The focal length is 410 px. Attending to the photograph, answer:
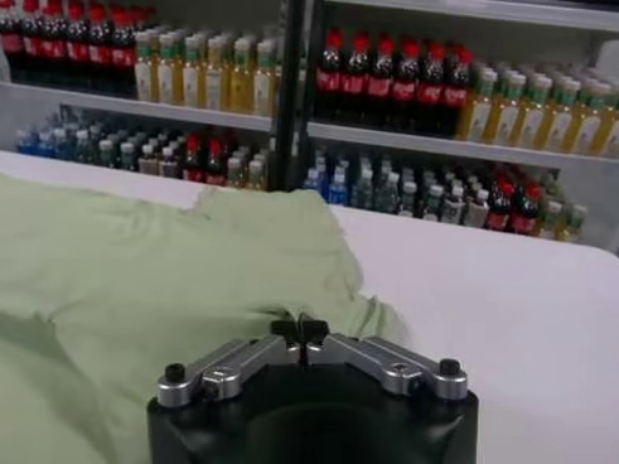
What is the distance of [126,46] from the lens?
1183mm

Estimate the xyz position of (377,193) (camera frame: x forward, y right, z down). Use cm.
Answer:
(129.9, 20.9, -11.9)

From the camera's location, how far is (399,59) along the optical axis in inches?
46.59

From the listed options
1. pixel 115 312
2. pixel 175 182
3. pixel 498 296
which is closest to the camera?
pixel 115 312

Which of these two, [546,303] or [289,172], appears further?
[289,172]

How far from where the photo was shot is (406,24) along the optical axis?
1352 millimetres

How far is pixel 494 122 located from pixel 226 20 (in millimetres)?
926

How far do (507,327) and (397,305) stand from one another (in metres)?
0.098

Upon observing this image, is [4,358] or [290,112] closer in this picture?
[4,358]

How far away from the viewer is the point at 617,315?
1.364 feet

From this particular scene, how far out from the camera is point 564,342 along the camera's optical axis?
1.220 ft

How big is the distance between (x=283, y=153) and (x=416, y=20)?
2.101ft

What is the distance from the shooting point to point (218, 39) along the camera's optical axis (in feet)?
3.875

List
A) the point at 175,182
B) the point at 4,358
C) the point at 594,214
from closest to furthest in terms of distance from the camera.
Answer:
the point at 4,358, the point at 175,182, the point at 594,214

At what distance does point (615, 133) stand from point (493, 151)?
321 millimetres

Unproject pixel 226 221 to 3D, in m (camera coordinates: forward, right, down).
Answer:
(0.476, -0.097, -0.012)

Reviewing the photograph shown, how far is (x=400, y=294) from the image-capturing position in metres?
0.402

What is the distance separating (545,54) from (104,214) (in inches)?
59.09

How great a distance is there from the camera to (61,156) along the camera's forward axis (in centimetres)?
132.9

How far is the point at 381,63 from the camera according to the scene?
3.816 ft

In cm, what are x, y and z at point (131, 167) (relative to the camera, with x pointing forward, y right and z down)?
(133.6, -59.0, -21.5)

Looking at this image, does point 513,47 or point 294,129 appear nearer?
point 294,129

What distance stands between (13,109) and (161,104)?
0.561m
